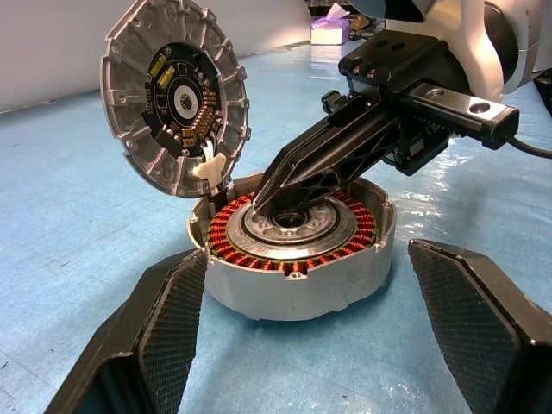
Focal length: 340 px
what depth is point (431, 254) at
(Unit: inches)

I'd estimate 3.7 inches.

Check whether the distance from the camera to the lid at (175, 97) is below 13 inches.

Yes.

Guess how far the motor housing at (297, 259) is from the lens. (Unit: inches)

Somewhere near 5.3 inches.

